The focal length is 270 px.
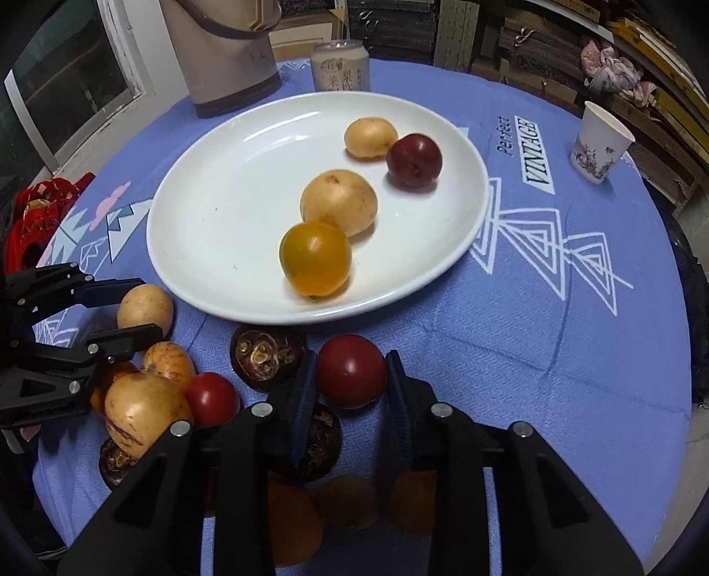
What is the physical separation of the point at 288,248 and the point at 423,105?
0.285 meters

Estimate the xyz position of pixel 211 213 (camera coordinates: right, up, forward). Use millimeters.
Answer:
(-112, 63, 192)

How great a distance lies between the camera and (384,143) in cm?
19.1

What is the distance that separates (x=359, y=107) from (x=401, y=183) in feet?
0.404

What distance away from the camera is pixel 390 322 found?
150 millimetres

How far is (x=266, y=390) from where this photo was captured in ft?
0.408

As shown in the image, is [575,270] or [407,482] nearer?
[407,482]

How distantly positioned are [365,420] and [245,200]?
0.585 feet

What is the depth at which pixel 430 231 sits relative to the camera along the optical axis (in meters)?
0.168

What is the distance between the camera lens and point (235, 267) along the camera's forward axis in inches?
6.49

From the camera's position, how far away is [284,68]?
0.392 m

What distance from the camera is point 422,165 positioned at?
164 mm

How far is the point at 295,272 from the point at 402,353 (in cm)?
7.0

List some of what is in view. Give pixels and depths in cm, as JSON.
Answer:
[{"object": "glossy red fruit", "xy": [351, 370], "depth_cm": 10.6}]

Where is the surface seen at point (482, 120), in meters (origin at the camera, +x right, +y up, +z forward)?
(0.161, 0.208, 0.255)

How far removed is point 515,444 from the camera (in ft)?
0.184

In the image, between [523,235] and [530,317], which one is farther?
[523,235]

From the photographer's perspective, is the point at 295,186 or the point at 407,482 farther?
the point at 295,186
